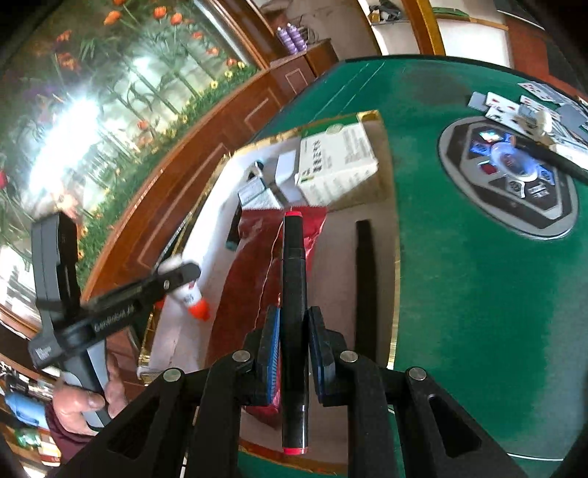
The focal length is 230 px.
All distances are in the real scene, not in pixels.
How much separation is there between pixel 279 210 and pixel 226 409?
0.161 meters

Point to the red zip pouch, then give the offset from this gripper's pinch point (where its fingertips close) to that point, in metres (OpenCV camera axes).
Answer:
(254,257), offset (-0.029, -0.034, 0.046)

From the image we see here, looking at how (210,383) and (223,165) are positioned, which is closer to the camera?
(210,383)

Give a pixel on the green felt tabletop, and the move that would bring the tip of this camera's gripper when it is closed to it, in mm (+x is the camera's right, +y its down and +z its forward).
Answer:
(478, 294), offset (132, -8, -12)

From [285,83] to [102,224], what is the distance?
123.9cm

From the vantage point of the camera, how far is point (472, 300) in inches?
4.62

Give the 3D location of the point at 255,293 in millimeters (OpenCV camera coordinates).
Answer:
(-26, 29, 163)

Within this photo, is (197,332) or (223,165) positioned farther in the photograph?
(223,165)

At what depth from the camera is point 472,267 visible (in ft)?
0.416

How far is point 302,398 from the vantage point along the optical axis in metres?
0.096

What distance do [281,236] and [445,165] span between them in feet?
0.591

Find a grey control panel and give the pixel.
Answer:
(511, 176)

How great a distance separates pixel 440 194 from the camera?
16.6cm

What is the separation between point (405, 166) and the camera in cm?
19.9

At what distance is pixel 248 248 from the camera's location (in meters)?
0.182

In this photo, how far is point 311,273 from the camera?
191mm

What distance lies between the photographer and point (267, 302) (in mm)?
155

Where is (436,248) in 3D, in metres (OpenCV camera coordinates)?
(0.113, -0.004, 0.149)

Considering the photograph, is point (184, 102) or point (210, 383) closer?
point (210, 383)

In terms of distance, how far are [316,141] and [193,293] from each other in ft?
0.627
